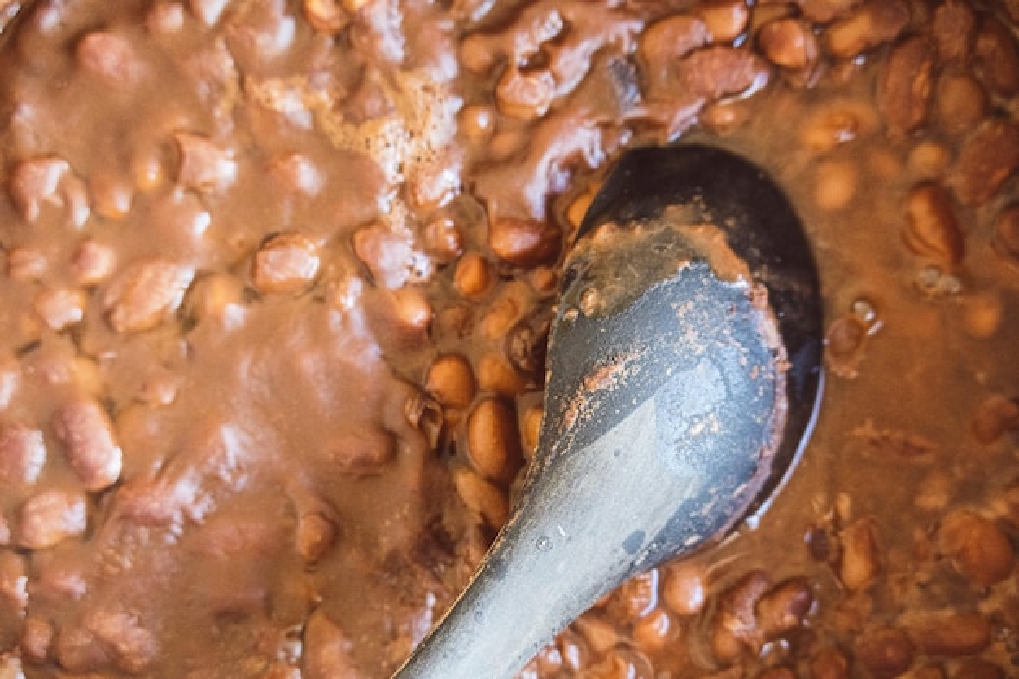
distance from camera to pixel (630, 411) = 25.3 centimetres.
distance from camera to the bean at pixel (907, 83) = 26.9 centimetres.
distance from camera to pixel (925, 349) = 27.2 centimetres.
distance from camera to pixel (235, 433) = 28.5 centimetres.
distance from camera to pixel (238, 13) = 28.5 centimetres.
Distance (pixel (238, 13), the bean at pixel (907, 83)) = 11.1 centimetres.
